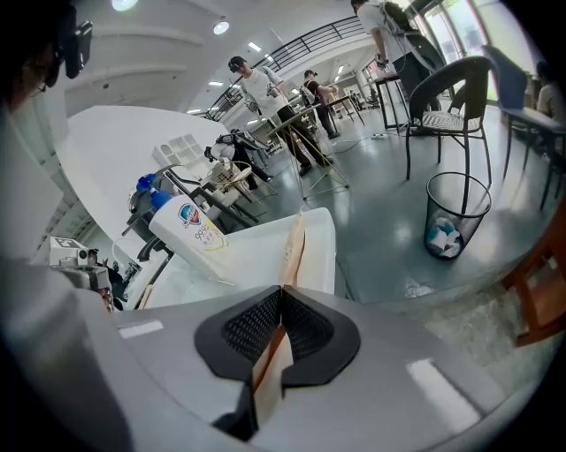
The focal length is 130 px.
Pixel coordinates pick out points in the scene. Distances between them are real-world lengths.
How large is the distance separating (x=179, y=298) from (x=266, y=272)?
0.306 metres

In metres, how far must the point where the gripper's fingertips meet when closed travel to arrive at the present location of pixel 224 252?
0.143

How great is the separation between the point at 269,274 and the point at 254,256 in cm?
4.8

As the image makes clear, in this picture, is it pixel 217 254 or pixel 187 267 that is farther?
pixel 187 267

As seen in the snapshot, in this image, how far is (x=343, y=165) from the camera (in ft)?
4.368

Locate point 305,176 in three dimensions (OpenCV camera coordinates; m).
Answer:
(0.291, -0.587, 1.641)

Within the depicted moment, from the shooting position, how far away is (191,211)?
7.28 inches

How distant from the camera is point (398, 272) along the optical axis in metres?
0.445

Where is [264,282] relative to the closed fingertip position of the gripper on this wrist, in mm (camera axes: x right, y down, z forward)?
(-15, 22, 49)

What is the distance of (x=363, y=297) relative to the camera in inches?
18.46

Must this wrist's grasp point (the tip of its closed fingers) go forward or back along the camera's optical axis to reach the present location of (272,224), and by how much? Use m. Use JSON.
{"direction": "forward", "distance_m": 0.120}

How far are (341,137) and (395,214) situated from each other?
7.126 ft

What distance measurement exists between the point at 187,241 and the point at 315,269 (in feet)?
0.571

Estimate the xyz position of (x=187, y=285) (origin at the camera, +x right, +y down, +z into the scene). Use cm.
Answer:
(-24.5, 16.3, 28.3)

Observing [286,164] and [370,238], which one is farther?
[286,164]

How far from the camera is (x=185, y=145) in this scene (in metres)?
2.359

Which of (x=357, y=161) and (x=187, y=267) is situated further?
(x=357, y=161)

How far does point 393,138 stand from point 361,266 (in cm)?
169.0

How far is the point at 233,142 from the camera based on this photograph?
1718 mm

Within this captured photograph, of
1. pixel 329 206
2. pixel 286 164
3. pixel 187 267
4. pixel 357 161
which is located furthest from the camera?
pixel 286 164

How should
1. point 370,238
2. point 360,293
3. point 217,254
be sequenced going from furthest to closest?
point 370,238, point 360,293, point 217,254

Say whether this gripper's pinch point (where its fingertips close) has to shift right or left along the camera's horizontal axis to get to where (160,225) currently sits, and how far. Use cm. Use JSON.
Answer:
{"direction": "left", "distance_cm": 15.6}

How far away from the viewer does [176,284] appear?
328 mm

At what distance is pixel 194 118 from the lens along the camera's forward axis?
2.736 meters

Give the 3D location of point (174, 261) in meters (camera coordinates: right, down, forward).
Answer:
(-0.456, 0.168, 0.466)

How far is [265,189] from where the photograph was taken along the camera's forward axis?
6.916 feet

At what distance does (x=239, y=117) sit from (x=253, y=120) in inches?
21.88
